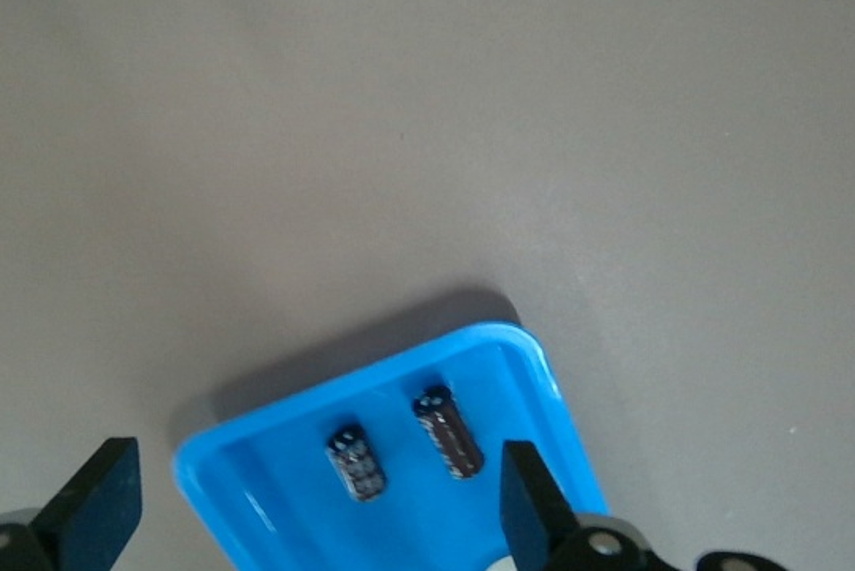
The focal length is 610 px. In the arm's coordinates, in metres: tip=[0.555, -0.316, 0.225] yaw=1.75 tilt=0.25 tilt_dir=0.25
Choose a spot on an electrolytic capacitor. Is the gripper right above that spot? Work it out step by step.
Electrolytic capacitor: pixel (436, 412)
Going straight down, the gripper lands at: (335, 215)
Offset right in the image ~ 0.063 m
Offset up in the image ~ -0.128 m
Image right, in the arm's axes = (cos(yaw), sin(yaw)) = (cos(1.75), sin(1.75)) = (-0.178, 0.984)
Image up, in the arm's axes = (-sin(yaw), cos(yaw)) = (-0.984, -0.178)
Move = offset right * image right + offset up * image up = 0.063 * (-0.178, 0.984) + (-0.128) * (-0.984, -0.178) = (0.115, 0.085) m
Target = tip + move = (0.555, -0.316) + (0.115, 0.085) = (0.670, -0.231) m
Length of the move = sqrt(0.115**2 + 0.085**2) = 0.143 m
Lined up (within 0.02 m)? 0.143 >= 0.02, so no
